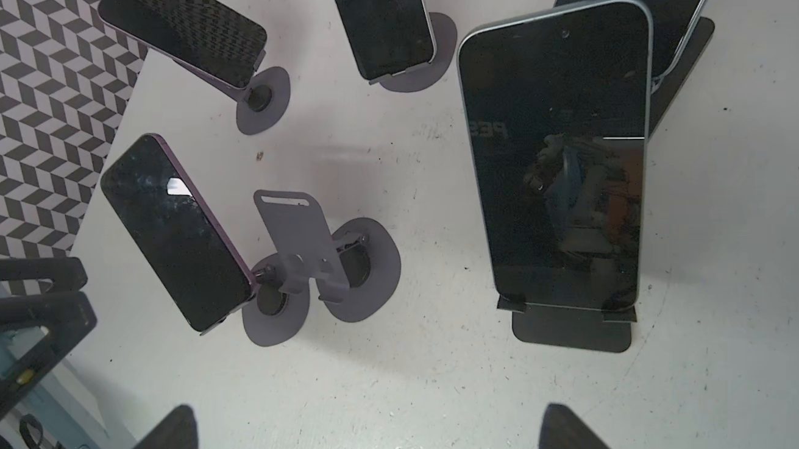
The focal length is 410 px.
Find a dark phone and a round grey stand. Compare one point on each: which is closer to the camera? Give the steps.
Dark phone: pixel (556, 84), depth ≈ 16.6 cm
Round grey stand: pixel (373, 293), depth ≈ 34.1 cm
Depths: 16.6 < 34.1
Answer: dark phone
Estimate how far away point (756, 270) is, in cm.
23.2
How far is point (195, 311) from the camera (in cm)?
34.2
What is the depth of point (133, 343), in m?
0.464
